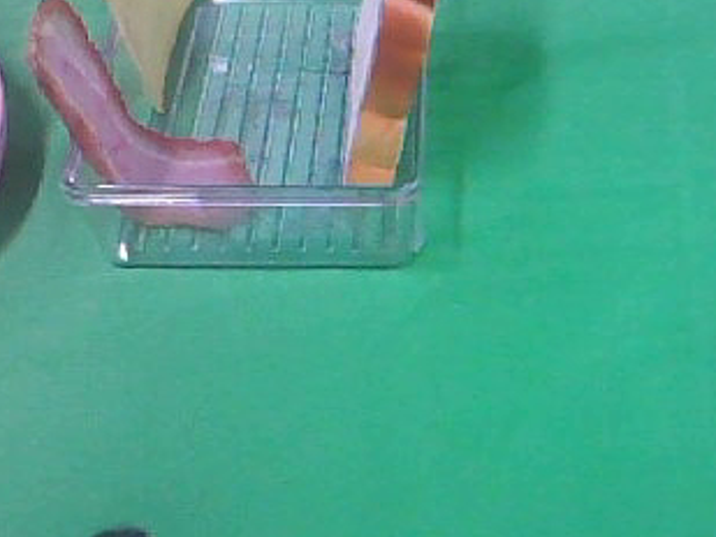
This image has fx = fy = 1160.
Q: how far away is point (645,535) from the camera in this shot
A: 6 inches
B: 9 inches
C: 15 inches
A: C
Q: Estimate depth: point (47,160).
A: 13 inches
B: 32 inches
C: 20 inches
A: C
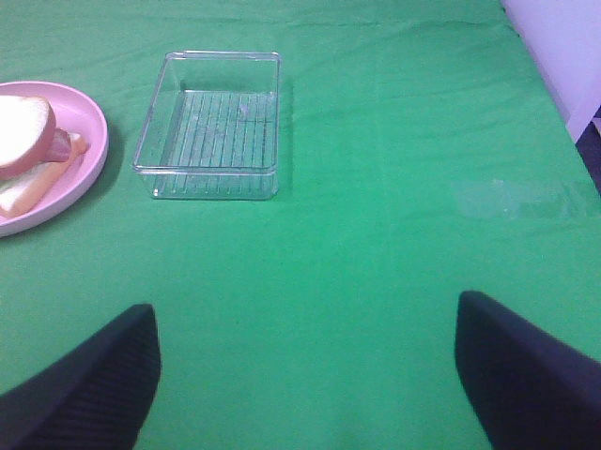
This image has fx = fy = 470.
Q: how far away is point (378,61) from the camera in this shot
A: 24 inches
B: 47 inches
A: A
Q: Estimate depth: point (518,140).
A: 43 inches
B: 10 inches
C: 21 inches
A: C
